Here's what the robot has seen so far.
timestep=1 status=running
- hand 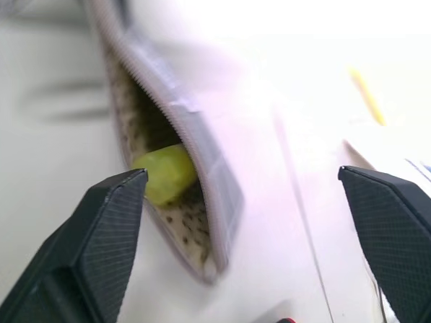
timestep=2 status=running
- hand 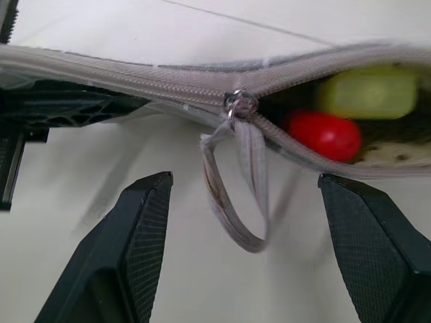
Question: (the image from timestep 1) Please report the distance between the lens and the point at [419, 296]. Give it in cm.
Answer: 6.2

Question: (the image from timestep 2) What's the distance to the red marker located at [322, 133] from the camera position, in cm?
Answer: 10.1

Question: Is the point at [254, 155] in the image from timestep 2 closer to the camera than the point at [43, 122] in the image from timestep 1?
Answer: Yep.

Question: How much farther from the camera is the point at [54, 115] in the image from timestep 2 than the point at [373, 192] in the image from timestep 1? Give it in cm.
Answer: 5.5

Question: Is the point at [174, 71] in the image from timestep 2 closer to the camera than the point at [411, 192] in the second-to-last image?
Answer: Nope.

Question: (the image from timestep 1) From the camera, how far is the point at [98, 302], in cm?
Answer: 6.3

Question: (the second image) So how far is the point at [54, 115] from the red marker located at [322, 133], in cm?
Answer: 12.0

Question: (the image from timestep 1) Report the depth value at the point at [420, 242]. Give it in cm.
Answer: 6.1

